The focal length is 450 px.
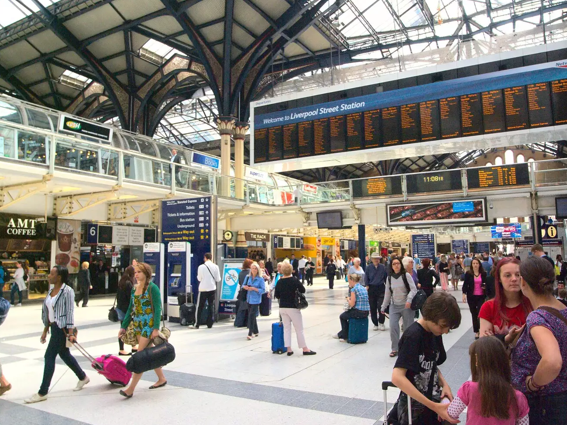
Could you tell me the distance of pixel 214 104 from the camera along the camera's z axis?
35216mm

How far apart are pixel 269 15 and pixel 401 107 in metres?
11.7

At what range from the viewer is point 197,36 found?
22.2m

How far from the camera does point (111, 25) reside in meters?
23.3

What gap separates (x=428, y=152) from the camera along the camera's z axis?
13.7 meters

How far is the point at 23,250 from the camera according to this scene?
688 inches

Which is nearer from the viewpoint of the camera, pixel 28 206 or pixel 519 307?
pixel 519 307

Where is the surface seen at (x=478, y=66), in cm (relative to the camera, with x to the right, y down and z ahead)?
(568, -426, 1272)

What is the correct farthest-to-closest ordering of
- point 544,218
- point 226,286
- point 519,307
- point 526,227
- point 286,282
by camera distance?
point 526,227 > point 544,218 > point 226,286 > point 286,282 > point 519,307

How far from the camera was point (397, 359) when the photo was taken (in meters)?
2.51

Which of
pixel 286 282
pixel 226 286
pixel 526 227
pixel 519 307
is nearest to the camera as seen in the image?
pixel 519 307

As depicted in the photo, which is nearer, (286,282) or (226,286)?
(286,282)

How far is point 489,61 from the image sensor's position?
494 inches

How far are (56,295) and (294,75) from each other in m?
25.0

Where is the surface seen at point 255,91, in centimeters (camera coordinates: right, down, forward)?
(-156, -670, 2473)

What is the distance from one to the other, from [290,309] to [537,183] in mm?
11796

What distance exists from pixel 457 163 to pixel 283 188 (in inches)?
1696

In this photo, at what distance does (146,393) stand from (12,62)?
2853 centimetres

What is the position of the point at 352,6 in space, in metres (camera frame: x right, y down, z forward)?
(3.57, -10.71, 22.87)

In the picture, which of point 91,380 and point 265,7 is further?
point 265,7

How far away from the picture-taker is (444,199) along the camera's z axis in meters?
16.5

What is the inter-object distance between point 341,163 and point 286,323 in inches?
347

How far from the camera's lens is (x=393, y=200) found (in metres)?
17.7
